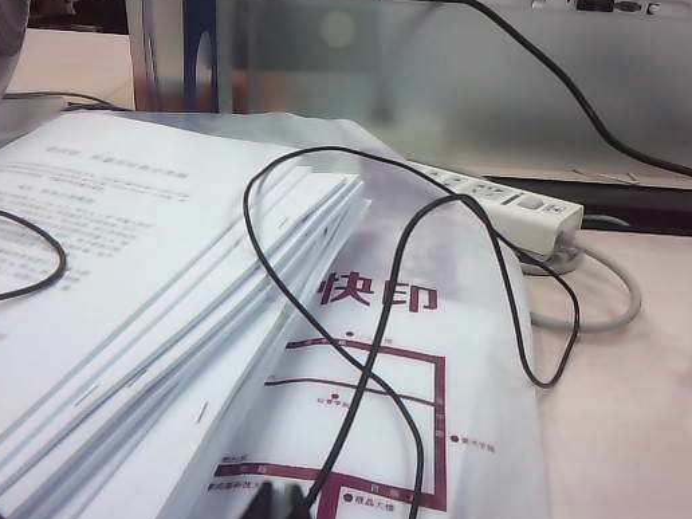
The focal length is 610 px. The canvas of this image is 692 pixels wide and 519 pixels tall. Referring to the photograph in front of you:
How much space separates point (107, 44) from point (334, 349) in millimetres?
884

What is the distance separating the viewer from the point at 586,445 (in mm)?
320

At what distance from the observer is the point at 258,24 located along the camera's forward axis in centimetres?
59.6

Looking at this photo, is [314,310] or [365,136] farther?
[365,136]

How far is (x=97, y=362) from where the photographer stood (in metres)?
0.236

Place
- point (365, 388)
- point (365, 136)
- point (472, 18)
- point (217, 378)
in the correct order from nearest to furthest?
point (217, 378)
point (365, 388)
point (365, 136)
point (472, 18)

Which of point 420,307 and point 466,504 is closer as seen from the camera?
point 466,504

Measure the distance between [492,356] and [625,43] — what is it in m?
0.431

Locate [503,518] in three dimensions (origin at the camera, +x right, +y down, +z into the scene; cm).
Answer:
(6.7, 11.0, 26.2)

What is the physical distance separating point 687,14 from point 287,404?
70.4cm

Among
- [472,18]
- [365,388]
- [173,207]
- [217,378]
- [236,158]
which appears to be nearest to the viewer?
[217,378]

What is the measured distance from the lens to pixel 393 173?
467mm

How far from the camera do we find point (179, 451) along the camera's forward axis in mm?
219

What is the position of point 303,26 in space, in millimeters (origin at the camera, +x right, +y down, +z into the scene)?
(-42, -234, 608)

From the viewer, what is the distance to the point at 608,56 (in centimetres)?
61.6

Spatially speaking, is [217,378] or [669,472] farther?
[669,472]

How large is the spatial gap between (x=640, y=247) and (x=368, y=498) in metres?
0.381

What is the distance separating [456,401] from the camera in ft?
0.989

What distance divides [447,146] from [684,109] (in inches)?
9.74

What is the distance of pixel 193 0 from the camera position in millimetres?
490

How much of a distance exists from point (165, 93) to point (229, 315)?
1.346ft

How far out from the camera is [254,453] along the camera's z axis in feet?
0.856

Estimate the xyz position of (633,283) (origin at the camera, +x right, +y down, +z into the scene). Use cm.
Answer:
(21.3, 1.8, 45.5)
